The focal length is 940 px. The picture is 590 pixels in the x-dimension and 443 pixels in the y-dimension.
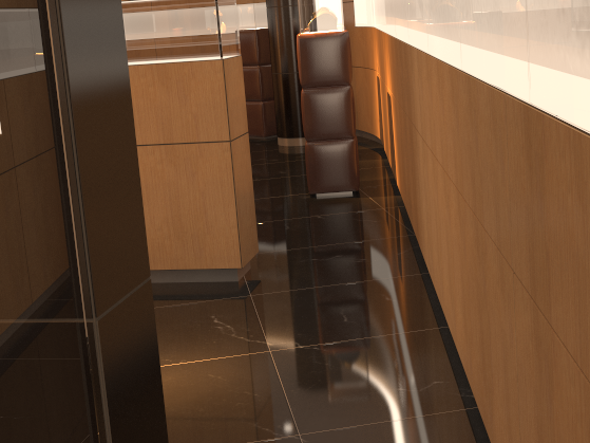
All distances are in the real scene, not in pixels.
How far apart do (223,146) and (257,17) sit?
690 centimetres

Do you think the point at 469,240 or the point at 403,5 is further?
the point at 403,5

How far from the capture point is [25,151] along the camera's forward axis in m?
2.18

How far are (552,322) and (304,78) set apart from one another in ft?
20.9

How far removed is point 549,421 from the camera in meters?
2.35

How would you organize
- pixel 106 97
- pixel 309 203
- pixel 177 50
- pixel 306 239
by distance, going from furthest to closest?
pixel 309 203 > pixel 306 239 > pixel 177 50 > pixel 106 97

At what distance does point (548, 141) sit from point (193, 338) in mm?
3389

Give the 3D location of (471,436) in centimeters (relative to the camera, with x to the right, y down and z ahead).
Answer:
(70, 85, 377)

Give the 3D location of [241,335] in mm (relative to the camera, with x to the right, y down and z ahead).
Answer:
(-290, 616, 5158)

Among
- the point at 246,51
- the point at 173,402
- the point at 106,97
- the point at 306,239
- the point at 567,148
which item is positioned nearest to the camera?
the point at 567,148

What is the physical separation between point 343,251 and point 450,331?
186cm

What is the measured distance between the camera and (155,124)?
6.00 metres

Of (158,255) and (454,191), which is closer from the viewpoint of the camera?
(454,191)

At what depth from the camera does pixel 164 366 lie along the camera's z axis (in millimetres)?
4816

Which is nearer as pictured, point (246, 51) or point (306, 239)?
point (306, 239)

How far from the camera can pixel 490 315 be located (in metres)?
3.22

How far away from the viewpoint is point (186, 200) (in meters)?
6.07

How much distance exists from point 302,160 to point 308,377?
255 inches

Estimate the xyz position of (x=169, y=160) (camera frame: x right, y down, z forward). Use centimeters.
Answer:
(-80, -39, 604)

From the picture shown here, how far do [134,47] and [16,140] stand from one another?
392cm

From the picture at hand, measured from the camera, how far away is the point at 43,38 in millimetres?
2351

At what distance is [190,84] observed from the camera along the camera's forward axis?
5881mm

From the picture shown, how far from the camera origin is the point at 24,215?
215cm
